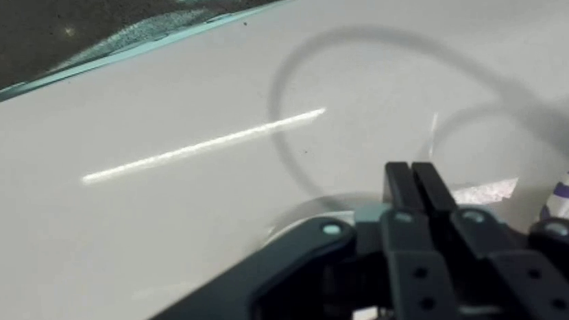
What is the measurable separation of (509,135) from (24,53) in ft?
4.571

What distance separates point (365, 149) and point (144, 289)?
17.5 centimetres

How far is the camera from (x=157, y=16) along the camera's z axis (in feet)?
3.967

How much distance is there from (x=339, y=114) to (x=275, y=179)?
5.3cm

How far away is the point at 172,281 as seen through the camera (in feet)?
1.064

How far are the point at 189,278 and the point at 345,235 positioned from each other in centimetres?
22.2

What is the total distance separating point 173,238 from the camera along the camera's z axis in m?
0.314

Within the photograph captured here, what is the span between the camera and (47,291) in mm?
361

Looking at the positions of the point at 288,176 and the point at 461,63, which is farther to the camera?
the point at 288,176

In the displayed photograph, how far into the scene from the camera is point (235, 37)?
0.264 m

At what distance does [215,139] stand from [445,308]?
0.213 metres

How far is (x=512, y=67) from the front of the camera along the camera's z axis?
0.225m

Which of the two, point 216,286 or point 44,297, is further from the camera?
point 44,297

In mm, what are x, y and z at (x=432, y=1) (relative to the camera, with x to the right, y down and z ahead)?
(69, -74, 228)

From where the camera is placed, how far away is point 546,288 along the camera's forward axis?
0.091m

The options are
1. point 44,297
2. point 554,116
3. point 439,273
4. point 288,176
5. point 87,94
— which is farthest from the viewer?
point 44,297

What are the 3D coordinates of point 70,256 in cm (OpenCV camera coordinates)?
(-14.1, 6.4, 34.5)

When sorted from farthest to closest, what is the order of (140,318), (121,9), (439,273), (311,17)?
(121,9) → (140,318) → (311,17) → (439,273)

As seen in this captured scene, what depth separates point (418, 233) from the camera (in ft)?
0.391

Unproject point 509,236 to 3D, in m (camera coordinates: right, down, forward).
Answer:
(0.054, 0.018, 0.118)

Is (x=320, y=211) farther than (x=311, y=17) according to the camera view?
Yes

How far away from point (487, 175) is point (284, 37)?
4.85 inches

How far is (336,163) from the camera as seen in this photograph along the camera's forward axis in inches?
10.49
